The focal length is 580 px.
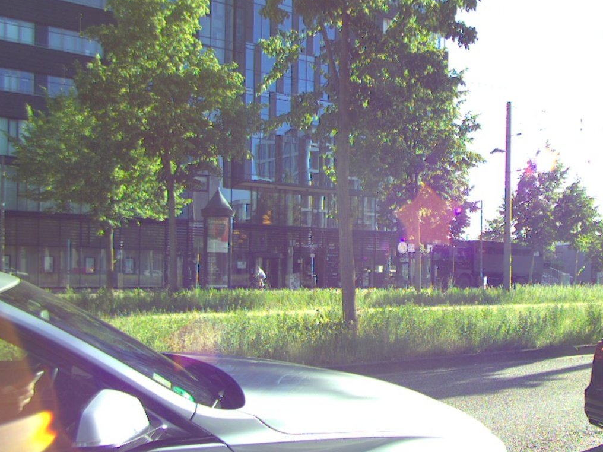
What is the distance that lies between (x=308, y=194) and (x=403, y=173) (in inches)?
1299

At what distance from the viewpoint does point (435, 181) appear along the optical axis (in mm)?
23481

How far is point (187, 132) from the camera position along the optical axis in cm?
2004

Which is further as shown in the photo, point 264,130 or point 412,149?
point 412,149

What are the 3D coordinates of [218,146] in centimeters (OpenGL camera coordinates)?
(-265, 245, -1927)

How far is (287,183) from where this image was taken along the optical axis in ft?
158

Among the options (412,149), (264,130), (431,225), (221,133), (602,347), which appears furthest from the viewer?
(431,225)

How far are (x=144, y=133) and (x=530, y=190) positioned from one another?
31.9 meters

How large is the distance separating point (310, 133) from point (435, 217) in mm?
33418

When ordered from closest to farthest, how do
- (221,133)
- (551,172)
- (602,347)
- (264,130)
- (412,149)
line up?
(602,347), (264,130), (221,133), (412,149), (551,172)

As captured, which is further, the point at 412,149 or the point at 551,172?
the point at 551,172

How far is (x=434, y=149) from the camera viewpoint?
76.2 ft

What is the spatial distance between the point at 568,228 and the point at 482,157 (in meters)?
7.19

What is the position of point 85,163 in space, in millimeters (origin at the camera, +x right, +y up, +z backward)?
(-6263, 1736, -17690)

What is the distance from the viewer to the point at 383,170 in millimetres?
21548

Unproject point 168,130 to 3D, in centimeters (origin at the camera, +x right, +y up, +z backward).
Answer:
(-412, 286, -1880)

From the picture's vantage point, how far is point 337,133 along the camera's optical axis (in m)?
9.09

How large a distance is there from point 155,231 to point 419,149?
89.3ft

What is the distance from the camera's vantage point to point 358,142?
23.5 meters

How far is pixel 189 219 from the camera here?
150 ft

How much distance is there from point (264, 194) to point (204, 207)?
966 inches

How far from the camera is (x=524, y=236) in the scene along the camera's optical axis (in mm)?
44619

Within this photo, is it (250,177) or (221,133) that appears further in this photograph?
(250,177)
